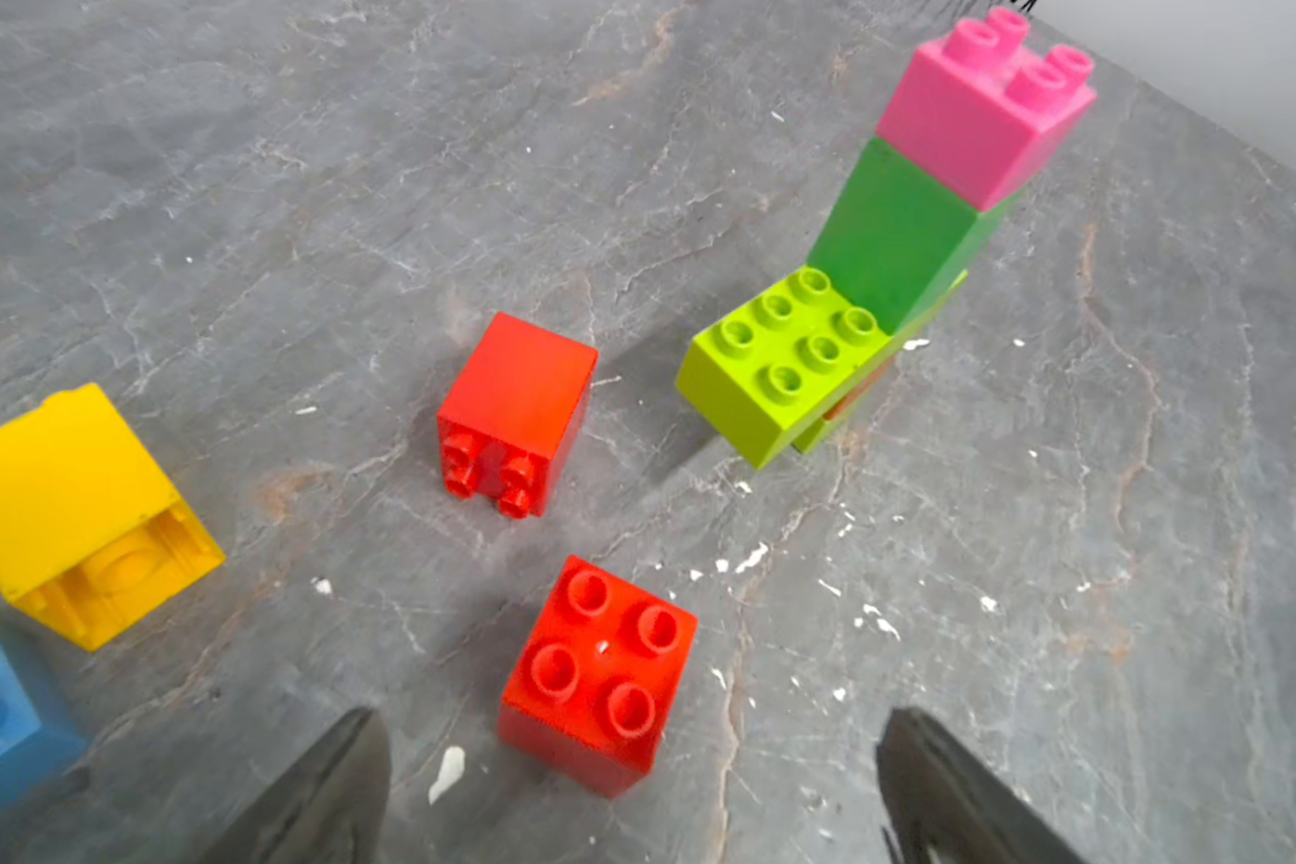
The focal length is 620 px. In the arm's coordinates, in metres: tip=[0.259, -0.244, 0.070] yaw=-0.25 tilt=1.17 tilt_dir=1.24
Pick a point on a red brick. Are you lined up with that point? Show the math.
Red brick: at (596, 673)
Where the gripper would land if lowered straight down: (580, 832)
Error right in the image ≈ -0.003 m
Error up in the image ≈ 0.021 m
Image right, in the arm's axes = (cos(yaw), sin(yaw)) = (cos(-0.25), sin(-0.25)) = (0.969, -0.247)
Image up, in the arm's axes = (-sin(yaw), cos(yaw)) = (0.247, 0.969)
Move = error right × image right + error up × image up = -0.003 × (0.969, -0.247) + 0.021 × (0.247, 0.969) = (0.002, 0.021) m
New position = tip + move = (0.259, -0.244) + (0.002, 0.021) = (0.261, -0.223) m
Distance to move = √(0.002² + 0.021²) = 0.021 m
Lined up (within 0.02 m)? 0.021 ≥ 0.02, so no
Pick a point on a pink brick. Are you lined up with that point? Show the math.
Pink brick: at (991, 107)
Where the gripper would land if lowered straight down: (580, 832)
Error right in the image ≈ 0.063 m
Error up in the image ≈ 0.106 m
Image right, in the arm's axes = (cos(yaw), sin(yaw)) = (cos(-0.25), sin(-0.25)) = (0.969, -0.247)
Image up, in the arm's axes = (-sin(yaw), cos(yaw)) = (0.247, 0.969)
Move = error right × image right + error up × image up = 0.063 × (0.969, -0.247) + 0.106 × (0.247, 0.969) = (0.087, 0.087) m
New position = tip + move = (0.259, -0.244) + (0.087, 0.087) = (0.346, -0.157) m
Distance to move = √(0.087² + 0.087²) = 0.123 m
Lined up (within 0.02 m)? 0.123 ≥ 0.02, so no
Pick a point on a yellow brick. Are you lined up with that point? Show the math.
Yellow brick: at (72, 515)
Where the gripper would land if lowered straight down: (580, 832)
Error right in the image ≈ -0.113 m
Error up in the image ≈ 0.045 m
Image right, in the arm's axes = (cos(yaw), sin(yaw)) = (cos(-0.25), sin(-0.25)) = (0.969, -0.247)
Image up, in the arm's axes = (-sin(yaw), cos(yaw)) = (0.247, 0.969)
Move = error right × image right + error up × image up = -0.113 × (0.969, -0.247) + 0.045 × (0.247, 0.969) = (-0.098, 0.072) m
New position = tip + move = (0.259, -0.244) + (-0.098, 0.072) = (0.161, -0.172) m
Distance to move = √((-0.098)² + 0.072²) = 0.122 m
Lined up (within 0.02 m)? 0.122 ≥ 0.02, so no
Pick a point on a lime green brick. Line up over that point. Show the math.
Lime green brick: at (787, 362)
Where the gripper would land if lowered straight down: (580, 832)
Error right in the image ≈ 0.039 m
Error up in the image ≈ 0.087 m
Image right, in the arm's axes = (cos(yaw), sin(yaw)) = (cos(-0.25), sin(-0.25)) = (0.969, -0.247)
Image up, in the arm's axes = (-sin(yaw), cos(yaw)) = (0.247, 0.969)
Move = error right × image right + error up × image up = 0.039 × (0.969, -0.247) + 0.087 × (0.247, 0.969) = (0.059, 0.075) m
New position = tip + move = (0.259, -0.244) + (0.059, 0.075) = (0.318, -0.169) m
Distance to move = √(0.059² + 0.075²) = 0.095 m
Lined up already (within 0.02 m)? 0.095 ≥ 0.02, so no
